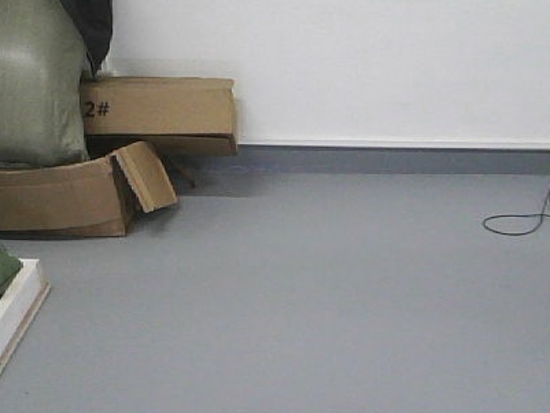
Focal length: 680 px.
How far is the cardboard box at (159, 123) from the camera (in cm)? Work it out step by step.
Real size ≈ 23.9 cm
Edge pixels: (159, 78), (159, 150)
Size in pixels = 150 - 78 = 72 px
Distance = focal length × real size / size in pixels = 680 × 23.9 / 72 = 225.7 cm
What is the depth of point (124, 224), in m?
2.14
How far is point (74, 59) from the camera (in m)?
2.07
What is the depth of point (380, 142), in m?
2.56
